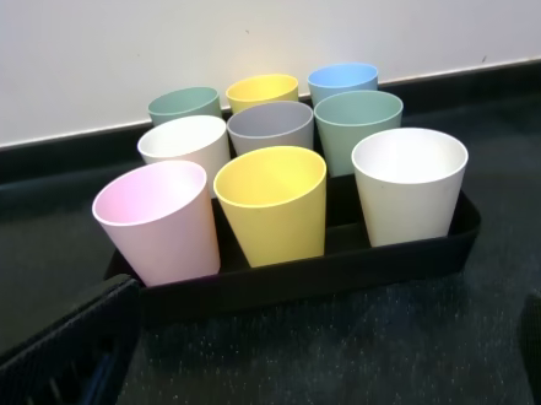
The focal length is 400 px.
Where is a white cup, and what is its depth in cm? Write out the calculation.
Position in the image: (409, 158)
Endpoints: (406, 128), (422, 239)
Size in pixels = sqrt((422 - 406)^2 + (239 - 128)^2) = 112 px
Actual size ≈ 8.0 cm
Depth = focal length * actual size / size in pixels = 400 * 8.0 / 112 = 28.6 cm
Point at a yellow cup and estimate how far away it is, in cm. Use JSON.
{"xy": [270, 183], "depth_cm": 29.4}
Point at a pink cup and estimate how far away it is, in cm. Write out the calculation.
Position in the image: (152, 206)
Endpoints: (144, 166), (167, 283)
Size in pixels = sqrt((167 - 144)^2 + (283 - 166)^2) = 119 px
Actual size ≈ 8.5 cm
Depth = focal length * actual size / size in pixels = 400 * 8.5 / 119 = 28.6 cm
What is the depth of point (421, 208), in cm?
24.8
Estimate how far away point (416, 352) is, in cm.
23.7
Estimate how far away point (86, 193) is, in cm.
44.4
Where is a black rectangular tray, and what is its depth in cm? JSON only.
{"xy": [357, 265], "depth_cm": 26.8}
